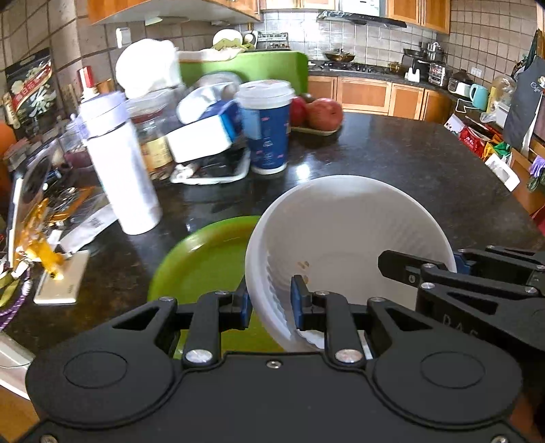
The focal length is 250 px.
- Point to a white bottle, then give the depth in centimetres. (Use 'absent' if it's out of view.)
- 119,164, 25.9 cm
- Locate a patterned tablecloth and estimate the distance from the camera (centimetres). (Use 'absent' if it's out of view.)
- absent
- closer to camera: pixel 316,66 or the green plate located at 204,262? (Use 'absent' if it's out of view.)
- The green plate located at 204,262
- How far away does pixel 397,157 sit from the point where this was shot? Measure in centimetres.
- 47.1 cm
